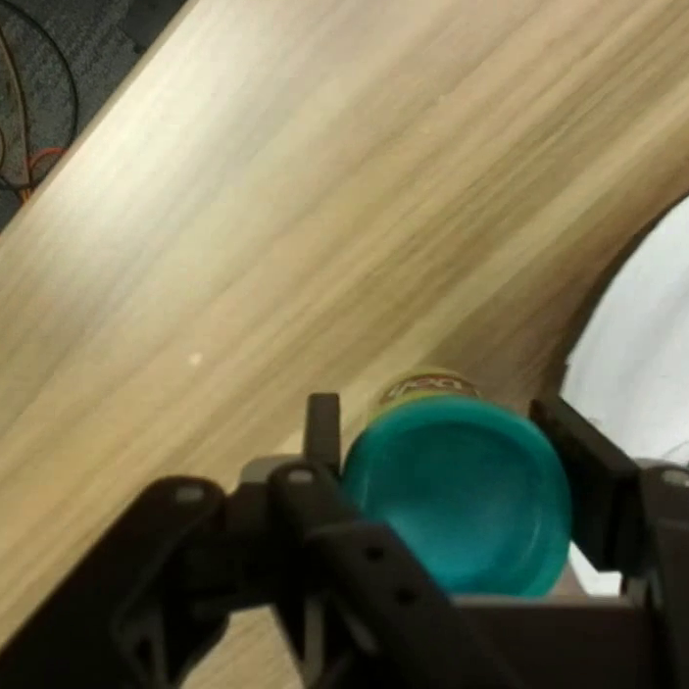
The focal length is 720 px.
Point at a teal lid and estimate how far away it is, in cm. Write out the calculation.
Location: (455, 474)
Endpoints: (388, 411), (559, 574)
Size in the image = √((559 - 388)² + (574 - 411)²) = 236 px
Real size ≈ 4.8 cm
Depth = focal length · real size / size in the image = 720 · 4.8 / 236 = 14.6 cm
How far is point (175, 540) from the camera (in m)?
0.106
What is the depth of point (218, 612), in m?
0.117
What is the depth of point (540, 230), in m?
0.225
